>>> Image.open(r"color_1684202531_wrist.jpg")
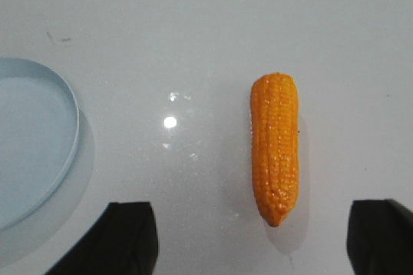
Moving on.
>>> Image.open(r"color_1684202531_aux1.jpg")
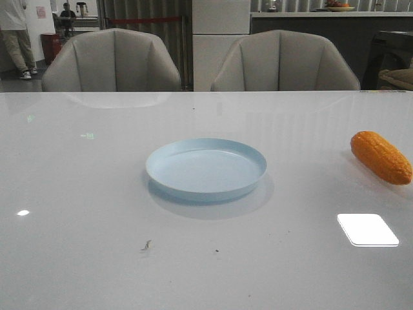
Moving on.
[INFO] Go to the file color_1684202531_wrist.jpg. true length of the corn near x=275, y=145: 13.5 cm.
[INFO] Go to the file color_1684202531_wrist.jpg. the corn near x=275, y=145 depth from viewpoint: 31.2 cm.
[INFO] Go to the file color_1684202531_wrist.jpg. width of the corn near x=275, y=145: 3.9 cm.
